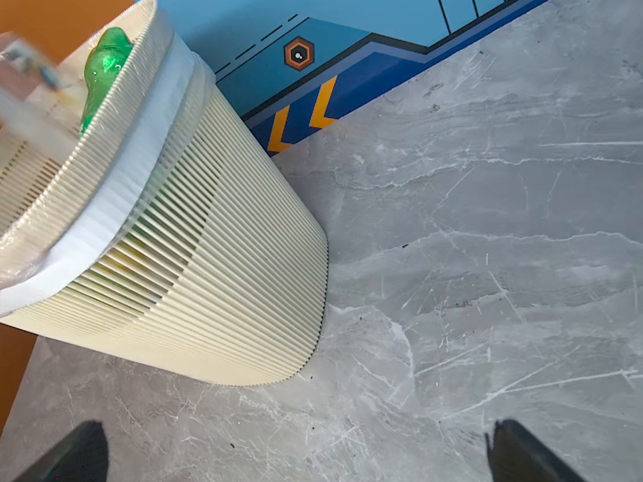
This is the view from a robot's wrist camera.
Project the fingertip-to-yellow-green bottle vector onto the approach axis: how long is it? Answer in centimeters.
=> 23.4 cm.
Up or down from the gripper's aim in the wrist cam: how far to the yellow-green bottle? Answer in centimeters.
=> 5.6 cm up.
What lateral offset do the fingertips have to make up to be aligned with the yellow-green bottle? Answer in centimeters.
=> 13.1 cm to the left.
